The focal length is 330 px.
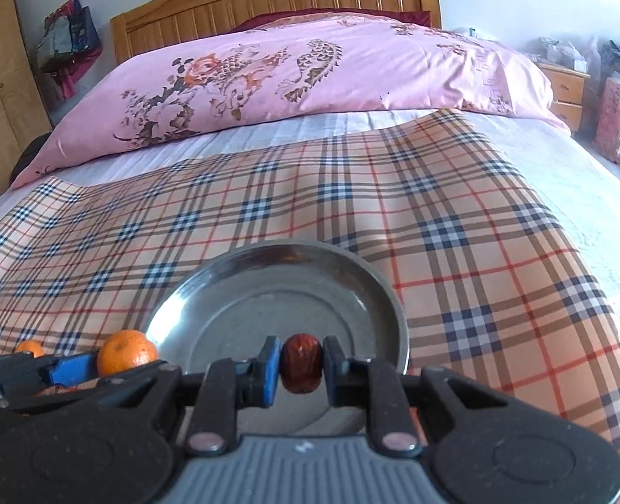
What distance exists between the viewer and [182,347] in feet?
0.847

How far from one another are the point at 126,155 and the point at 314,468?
921 millimetres

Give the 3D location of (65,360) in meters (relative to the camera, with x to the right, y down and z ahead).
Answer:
(-0.148, 0.063, 0.150)

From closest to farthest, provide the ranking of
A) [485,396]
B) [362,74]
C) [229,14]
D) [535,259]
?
[485,396], [535,259], [362,74], [229,14]

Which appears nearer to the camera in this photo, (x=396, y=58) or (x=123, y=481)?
(x=123, y=481)

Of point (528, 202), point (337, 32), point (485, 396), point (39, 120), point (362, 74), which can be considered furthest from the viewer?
point (39, 120)

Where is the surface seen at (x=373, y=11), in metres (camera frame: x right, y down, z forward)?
(0.345, -1.296, 1.407)

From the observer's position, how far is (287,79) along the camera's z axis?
68.7 centimetres

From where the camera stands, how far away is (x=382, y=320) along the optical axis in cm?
23.1

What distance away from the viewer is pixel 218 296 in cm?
29.0

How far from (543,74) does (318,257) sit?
1.011 metres

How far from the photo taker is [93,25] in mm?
1444

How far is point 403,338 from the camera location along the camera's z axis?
208 millimetres

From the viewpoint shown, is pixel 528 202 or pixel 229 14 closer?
pixel 528 202

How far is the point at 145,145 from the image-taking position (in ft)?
2.493

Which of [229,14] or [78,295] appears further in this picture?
[229,14]

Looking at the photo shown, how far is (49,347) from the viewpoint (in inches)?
11.09

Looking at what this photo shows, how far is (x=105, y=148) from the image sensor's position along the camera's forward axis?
0.740 metres

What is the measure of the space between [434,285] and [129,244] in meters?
0.376

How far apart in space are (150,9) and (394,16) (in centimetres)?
142.7

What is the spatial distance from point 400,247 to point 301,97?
1.785 feet

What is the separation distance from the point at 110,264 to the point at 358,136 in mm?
438

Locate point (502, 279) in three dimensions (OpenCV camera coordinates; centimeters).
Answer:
(15.5, 2.0, 23.3)
